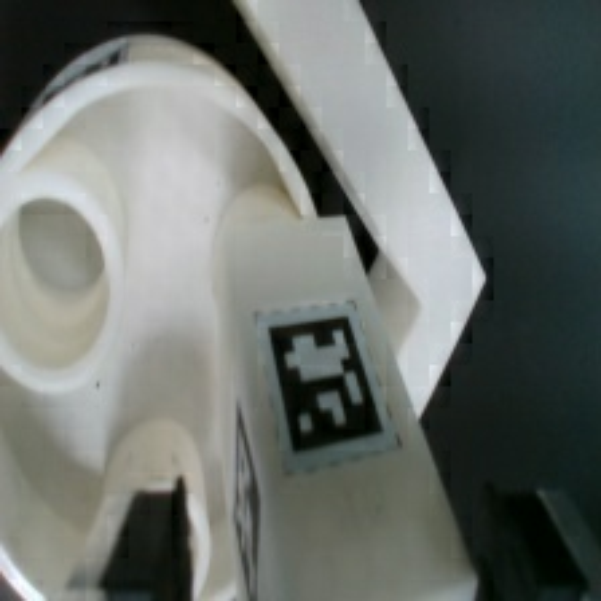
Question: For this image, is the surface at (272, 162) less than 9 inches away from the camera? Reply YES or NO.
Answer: YES

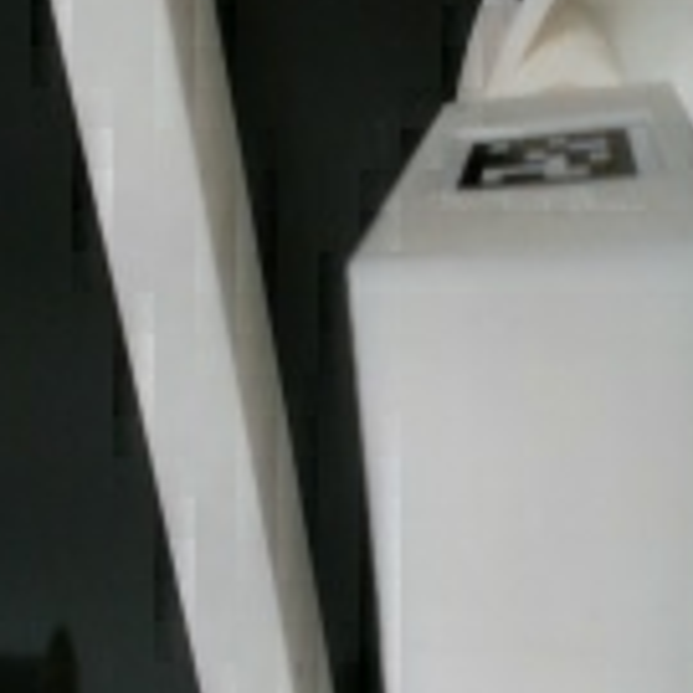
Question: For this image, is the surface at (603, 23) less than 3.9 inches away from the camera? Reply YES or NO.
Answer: NO

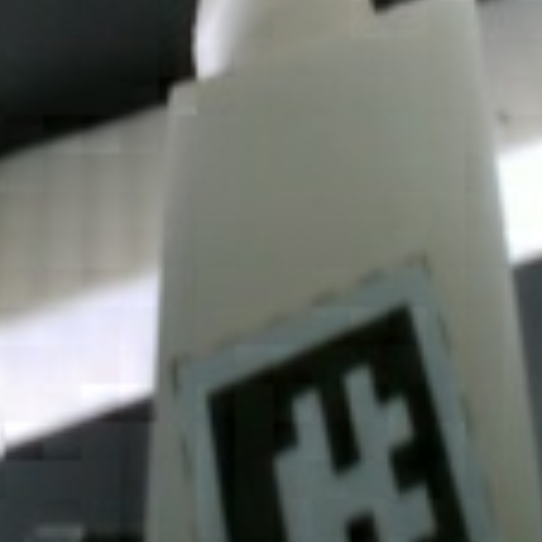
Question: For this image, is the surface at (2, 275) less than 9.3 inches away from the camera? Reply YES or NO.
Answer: YES

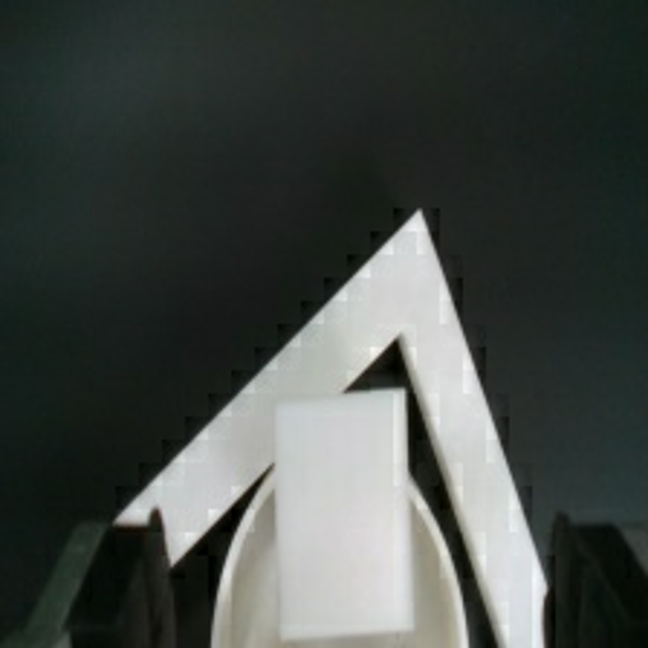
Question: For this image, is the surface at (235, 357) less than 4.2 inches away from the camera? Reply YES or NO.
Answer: NO

